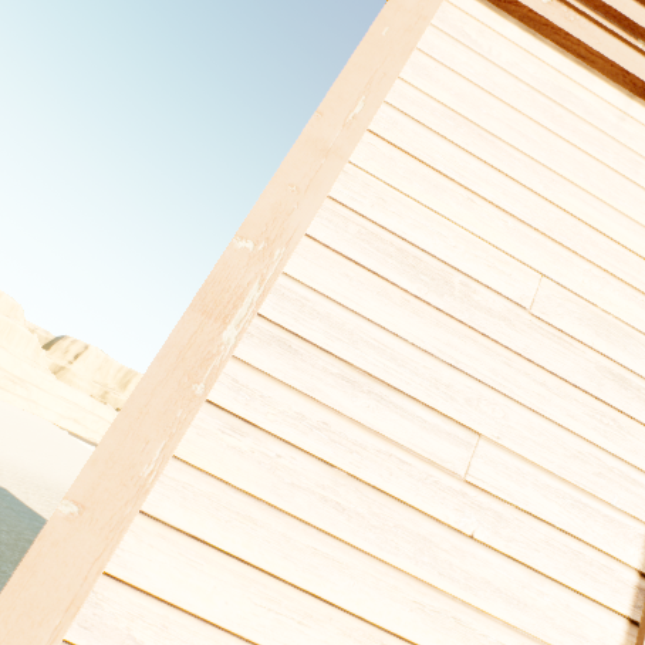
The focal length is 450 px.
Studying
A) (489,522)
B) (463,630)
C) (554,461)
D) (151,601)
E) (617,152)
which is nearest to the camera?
(151,601)

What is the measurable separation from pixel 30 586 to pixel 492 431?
1333 mm

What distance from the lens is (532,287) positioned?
165 centimetres

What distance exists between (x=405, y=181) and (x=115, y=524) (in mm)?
1429

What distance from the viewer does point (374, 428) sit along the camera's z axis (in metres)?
1.35

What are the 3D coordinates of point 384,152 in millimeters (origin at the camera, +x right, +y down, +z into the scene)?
(227, -603, 1717)

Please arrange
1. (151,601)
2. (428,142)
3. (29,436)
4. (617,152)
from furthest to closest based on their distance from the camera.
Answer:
1. (29,436)
2. (617,152)
3. (428,142)
4. (151,601)

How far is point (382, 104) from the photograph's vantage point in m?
1.79

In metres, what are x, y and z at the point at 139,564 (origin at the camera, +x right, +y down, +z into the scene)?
(-0.47, 0.62, 1.11)

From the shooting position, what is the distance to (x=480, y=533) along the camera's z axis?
1.30m

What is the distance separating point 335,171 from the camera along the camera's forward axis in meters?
1.62

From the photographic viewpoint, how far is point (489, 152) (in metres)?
1.82

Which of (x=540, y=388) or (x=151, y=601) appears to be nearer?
(x=151, y=601)

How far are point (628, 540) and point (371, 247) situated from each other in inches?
50.5

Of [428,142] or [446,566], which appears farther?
[428,142]

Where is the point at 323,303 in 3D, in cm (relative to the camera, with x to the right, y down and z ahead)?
(0, -5, 147)

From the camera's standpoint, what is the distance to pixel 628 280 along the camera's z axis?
5.73ft

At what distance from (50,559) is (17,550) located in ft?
53.2

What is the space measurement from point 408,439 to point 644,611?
0.92 metres

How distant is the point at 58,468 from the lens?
34534 mm

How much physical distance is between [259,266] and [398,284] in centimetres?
46

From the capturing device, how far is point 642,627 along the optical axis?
1.28 m
